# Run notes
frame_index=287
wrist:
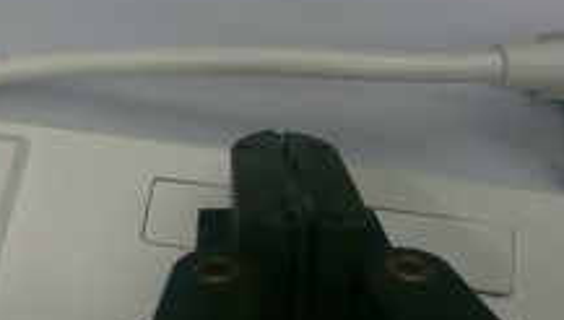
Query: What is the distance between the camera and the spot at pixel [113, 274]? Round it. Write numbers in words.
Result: Eleven centimetres.
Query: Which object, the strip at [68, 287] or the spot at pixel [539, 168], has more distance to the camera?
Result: The spot at pixel [539, 168].
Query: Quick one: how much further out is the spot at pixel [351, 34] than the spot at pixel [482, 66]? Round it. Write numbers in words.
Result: Three centimetres.
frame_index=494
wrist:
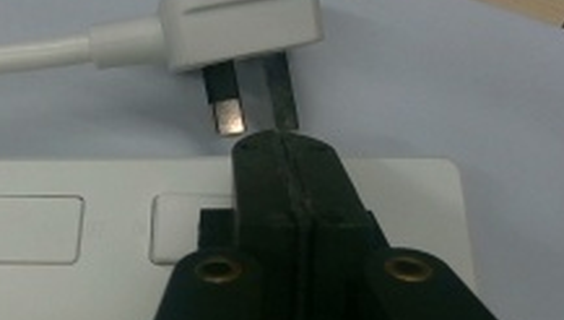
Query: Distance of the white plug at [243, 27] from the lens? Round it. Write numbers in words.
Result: Twelve centimetres.
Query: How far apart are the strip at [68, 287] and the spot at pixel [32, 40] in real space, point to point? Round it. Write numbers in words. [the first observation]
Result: Eight centimetres.
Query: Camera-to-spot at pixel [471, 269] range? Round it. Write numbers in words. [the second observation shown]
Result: Eleven centimetres.
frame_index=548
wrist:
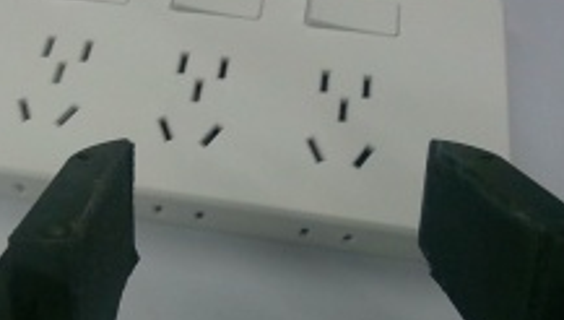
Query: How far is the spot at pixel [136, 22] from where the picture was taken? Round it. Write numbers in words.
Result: Eighteen centimetres.
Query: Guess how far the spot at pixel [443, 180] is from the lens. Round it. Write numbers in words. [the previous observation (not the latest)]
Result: Twelve centimetres.
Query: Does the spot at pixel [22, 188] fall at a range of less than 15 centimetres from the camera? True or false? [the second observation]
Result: True.
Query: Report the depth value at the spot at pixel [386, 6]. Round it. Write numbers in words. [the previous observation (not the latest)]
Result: Sixteen centimetres.
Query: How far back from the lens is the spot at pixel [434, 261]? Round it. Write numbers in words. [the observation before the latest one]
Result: Seven centimetres.
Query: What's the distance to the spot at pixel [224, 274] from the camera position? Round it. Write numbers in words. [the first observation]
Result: Seven centimetres.
